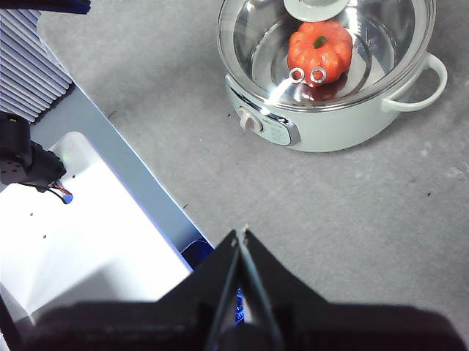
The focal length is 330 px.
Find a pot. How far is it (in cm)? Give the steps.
Location: (330, 109)
Endpoints: (225, 76), (447, 76)
Size in pixels = 447 - 225 = 222 px
True size ~ 23.8 cm
Distance = focal length * true size / size in pixels = 330 * 23.8 / 222 = 35.4 cm
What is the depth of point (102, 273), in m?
0.480
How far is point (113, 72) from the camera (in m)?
0.595
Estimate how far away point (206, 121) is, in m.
0.524
